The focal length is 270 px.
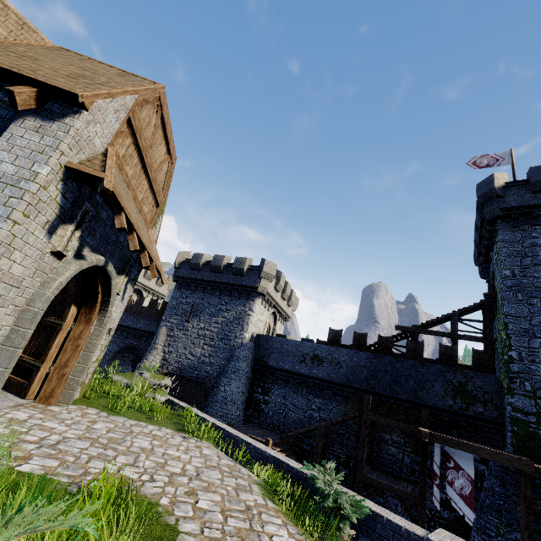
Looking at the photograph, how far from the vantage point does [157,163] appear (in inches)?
368

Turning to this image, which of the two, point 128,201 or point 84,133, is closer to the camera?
point 84,133

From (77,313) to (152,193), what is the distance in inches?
182

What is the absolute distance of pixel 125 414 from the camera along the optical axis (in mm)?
8469

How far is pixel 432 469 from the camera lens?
16.3 m

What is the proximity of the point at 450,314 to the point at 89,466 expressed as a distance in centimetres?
2278

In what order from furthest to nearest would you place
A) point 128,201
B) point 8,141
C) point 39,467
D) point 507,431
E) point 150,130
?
1. point 507,431
2. point 150,130
3. point 128,201
4. point 8,141
5. point 39,467

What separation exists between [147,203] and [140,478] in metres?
7.93

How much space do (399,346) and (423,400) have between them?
5.27 meters

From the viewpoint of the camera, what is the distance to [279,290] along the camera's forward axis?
1095 inches

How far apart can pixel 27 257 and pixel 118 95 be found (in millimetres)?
3922

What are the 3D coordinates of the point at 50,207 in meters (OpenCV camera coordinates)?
(-4.07, -1.16, 5.00)

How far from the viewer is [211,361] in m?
24.0

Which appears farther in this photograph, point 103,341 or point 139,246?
point 103,341

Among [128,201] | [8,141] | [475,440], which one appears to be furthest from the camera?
[475,440]

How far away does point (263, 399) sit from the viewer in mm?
22953

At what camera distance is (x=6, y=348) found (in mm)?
4930

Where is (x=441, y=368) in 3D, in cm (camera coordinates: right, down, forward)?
(1128, 649, 1783)

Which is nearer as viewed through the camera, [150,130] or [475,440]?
[150,130]

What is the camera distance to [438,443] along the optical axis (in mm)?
12688

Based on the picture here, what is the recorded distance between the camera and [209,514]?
419 centimetres

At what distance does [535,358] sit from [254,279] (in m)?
19.5

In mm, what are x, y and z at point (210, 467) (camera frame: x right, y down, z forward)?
(-1337, 4427, 6066)
